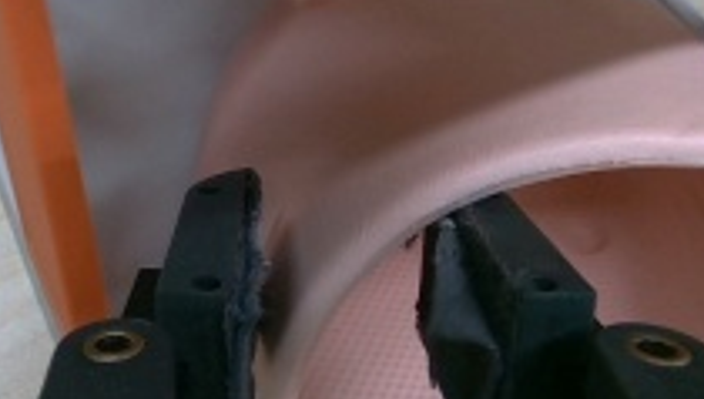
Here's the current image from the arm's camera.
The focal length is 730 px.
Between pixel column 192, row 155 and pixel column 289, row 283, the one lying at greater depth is pixel column 192, row 155.
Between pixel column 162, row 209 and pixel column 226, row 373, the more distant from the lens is pixel column 162, row 209.
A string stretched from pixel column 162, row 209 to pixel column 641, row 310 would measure 11.3 cm.
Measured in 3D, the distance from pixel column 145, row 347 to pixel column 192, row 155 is 11.1 cm.
